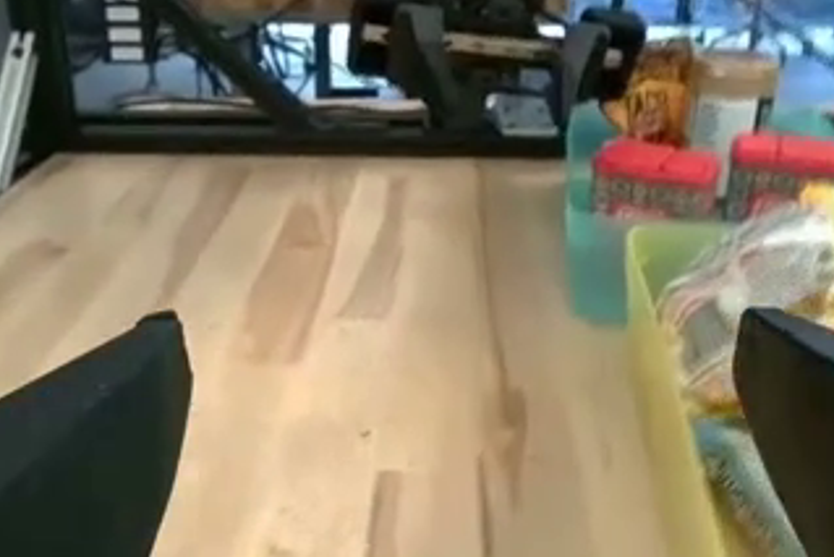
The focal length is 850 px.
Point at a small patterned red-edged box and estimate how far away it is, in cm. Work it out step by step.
Location: (654, 179)
Opposite edges: (595, 174), (714, 189)
Apparent span = sqrt((714 - 595)^2 + (189 - 174)^2) = 120 px
True span ≈ 6.4 cm
Depth = focal length * true span / apparent span = 850 * 6.4 / 120 = 45.3 cm
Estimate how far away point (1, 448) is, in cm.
7.0
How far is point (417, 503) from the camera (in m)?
0.34
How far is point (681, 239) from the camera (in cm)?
42.7
